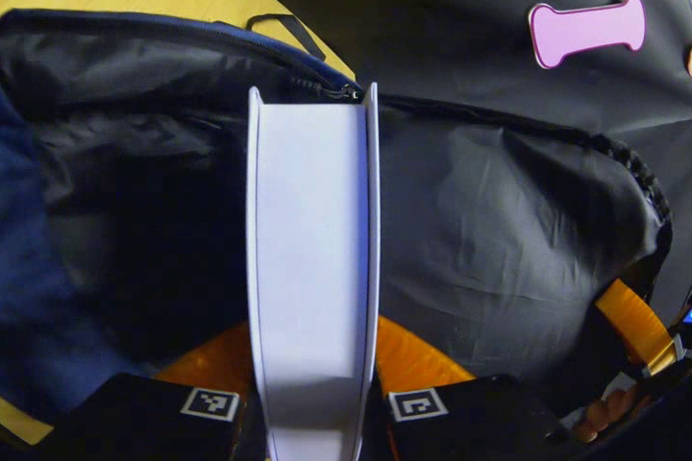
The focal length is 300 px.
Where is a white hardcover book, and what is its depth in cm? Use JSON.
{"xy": [313, 261], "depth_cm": 9.2}
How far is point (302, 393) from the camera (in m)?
0.085
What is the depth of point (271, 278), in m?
0.091
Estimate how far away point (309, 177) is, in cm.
9.6
